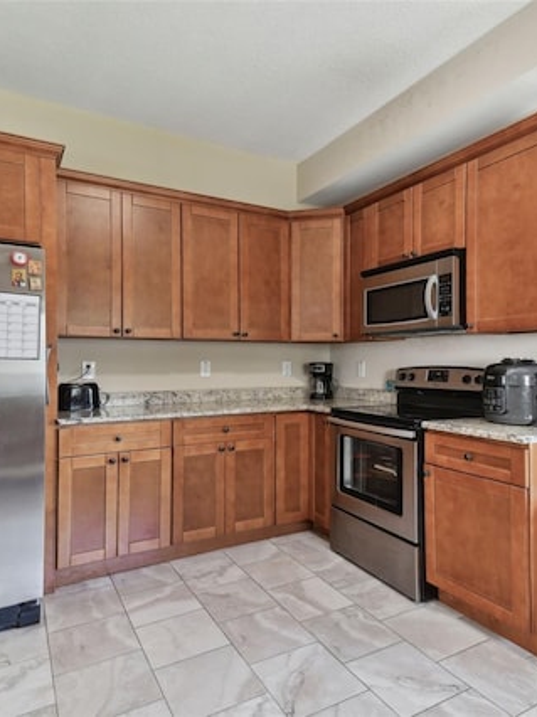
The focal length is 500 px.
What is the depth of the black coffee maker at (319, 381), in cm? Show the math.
Opposite edges: (319, 361), (319, 400)
Physical size ≈ 33.2 cm
Apparent size = 400 − 361 = 39 px
Depth = focal length × physical size / apparent size = 500 × 33.2 / 39 = 425.6 cm
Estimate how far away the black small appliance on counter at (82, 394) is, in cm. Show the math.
Opposite edges: (57, 396), (100, 396)
Physical size ≈ 26.8 cm
Apparent size = 100 − 57 = 43 px
Depth = focal length × physical size / apparent size = 500 × 26.8 / 43 = 311.6 cm
